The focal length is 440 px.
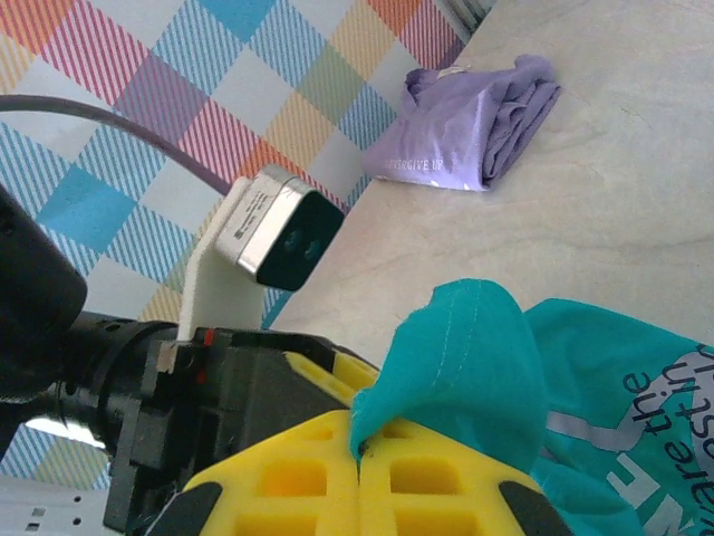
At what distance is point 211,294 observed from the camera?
167mm

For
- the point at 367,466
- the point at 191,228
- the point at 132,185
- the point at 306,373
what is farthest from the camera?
the point at 191,228

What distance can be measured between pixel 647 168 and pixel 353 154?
451mm

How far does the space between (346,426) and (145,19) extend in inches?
24.57

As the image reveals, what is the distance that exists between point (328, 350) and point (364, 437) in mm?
117

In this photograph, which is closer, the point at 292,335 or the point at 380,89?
the point at 292,335

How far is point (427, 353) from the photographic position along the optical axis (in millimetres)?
95

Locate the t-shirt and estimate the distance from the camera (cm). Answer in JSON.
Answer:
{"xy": [469, 357], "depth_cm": 10.6}

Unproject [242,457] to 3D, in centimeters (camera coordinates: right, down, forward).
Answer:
(-1.8, 3.0, 7.0)

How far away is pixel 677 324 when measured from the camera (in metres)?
0.285

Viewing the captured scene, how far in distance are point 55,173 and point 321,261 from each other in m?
0.363

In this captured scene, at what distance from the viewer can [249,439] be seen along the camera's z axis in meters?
0.131

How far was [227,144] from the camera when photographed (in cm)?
62.6

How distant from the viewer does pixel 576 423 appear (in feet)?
0.854

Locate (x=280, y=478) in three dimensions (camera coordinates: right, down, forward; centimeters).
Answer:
(-1.2, 3.4, 7.1)

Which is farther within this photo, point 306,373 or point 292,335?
point 292,335

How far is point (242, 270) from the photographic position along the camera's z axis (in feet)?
0.519

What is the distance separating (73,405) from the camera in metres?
0.174

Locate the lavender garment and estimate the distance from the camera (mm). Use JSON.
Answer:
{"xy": [473, 123], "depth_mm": 470}
